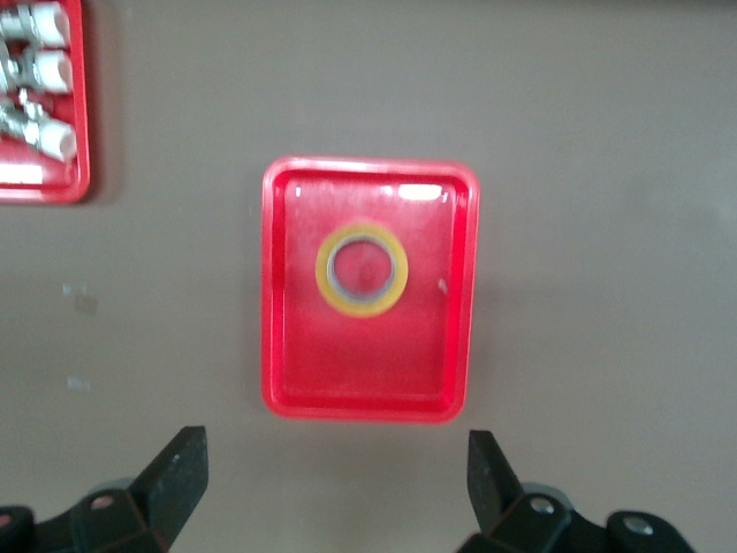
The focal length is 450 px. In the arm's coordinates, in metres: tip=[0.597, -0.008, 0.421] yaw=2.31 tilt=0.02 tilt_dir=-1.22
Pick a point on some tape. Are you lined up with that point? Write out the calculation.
Tape: at (361, 270)
Going straight down, the gripper lands at: (366, 288)
Error right in the picture ≈ -0.006 m
Error up in the picture ≈ 0.024 m
Picture right, in the arm's axes = (cos(yaw), sin(yaw)) = (cos(2.31), sin(2.31)) = (-0.674, 0.739)
Picture up, in the arm's axes = (-sin(yaw), cos(yaw)) = (-0.739, -0.674)
Move = error right × picture right + error up × picture up = -0.006 × (-0.674, 0.739) + 0.024 × (-0.739, -0.674) = (-0.014, -0.021) m
Target = tip + move = (0.597, -0.008) + (-0.014, -0.021) = (0.583, -0.029) m
Distance to move = √((-0.014)² + (-0.021)²) = 0.025 m
Lined up (within 0.02 m)? 0.025 ≥ 0.02, so no
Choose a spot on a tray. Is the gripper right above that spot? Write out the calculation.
Tray: at (369, 373)
Going straight down, the gripper lands at: (366, 288)
Error right in the picture ≈ 0.003 m
Error up in the picture ≈ -0.116 m
Picture right, in the arm's axes = (cos(yaw), sin(yaw)) = (cos(2.31), sin(2.31)) = (-0.674, 0.739)
Picture up, in the arm's axes = (-sin(yaw), cos(yaw)) = (-0.739, -0.674)
Move = error right × picture right + error up × picture up = 0.003 × (-0.674, 0.739) + (-0.116) × (-0.739, -0.674) = (0.084, 0.080) m
Target = tip + move = (0.597, -0.008) + (0.084, 0.080) = (0.681, 0.072) m
Distance to move = √(0.084² + 0.080²) = 0.116 m
Lined up (within 0.02 m)? 0.116 ≥ 0.02, so no
